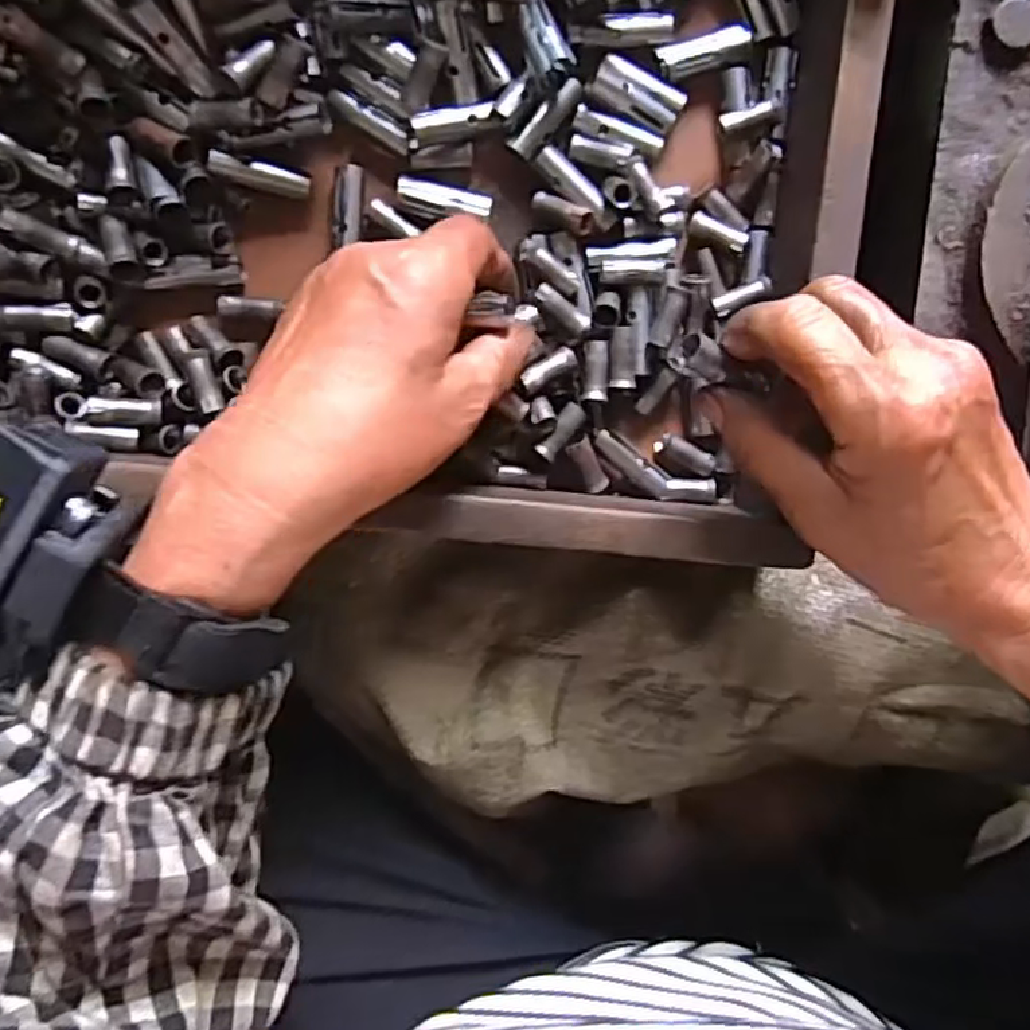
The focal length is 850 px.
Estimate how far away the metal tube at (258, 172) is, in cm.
32.6
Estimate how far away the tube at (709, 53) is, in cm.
34.4
